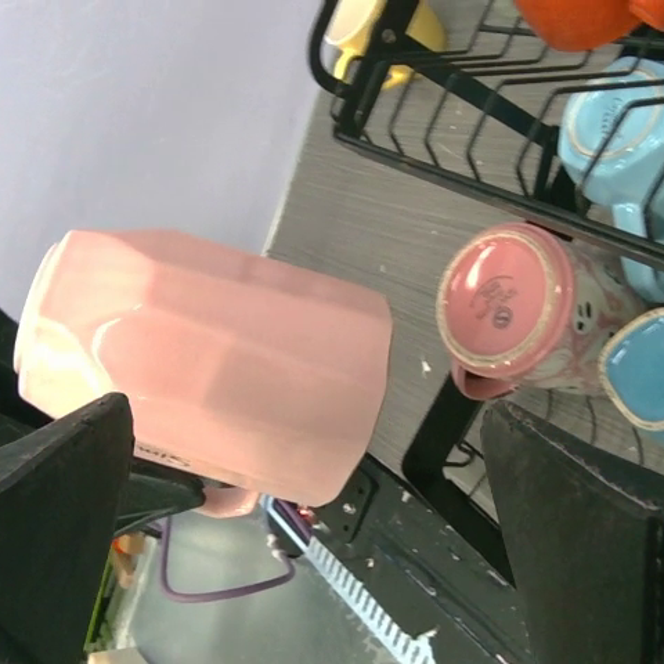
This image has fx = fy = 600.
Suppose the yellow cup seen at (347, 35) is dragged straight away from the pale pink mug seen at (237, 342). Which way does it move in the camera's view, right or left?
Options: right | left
right

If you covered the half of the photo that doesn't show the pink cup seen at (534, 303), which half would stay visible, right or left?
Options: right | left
right

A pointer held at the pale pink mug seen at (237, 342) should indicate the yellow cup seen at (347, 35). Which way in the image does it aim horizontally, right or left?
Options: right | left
right

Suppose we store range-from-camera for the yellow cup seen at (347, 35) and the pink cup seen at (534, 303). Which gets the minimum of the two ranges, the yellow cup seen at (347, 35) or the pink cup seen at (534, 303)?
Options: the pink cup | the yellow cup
the pink cup

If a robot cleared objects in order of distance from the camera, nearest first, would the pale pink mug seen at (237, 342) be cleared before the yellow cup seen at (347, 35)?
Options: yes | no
yes

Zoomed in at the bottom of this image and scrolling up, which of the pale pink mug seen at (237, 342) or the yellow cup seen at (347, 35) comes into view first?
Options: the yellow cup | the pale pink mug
the pale pink mug

